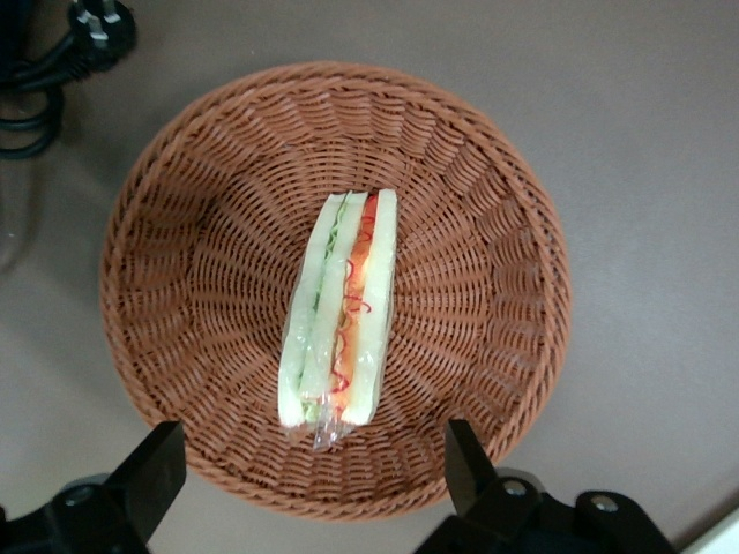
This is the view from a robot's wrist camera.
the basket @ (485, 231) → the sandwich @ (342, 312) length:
121 mm.
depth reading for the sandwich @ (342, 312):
237 mm.
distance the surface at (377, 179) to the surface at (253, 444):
209 mm.
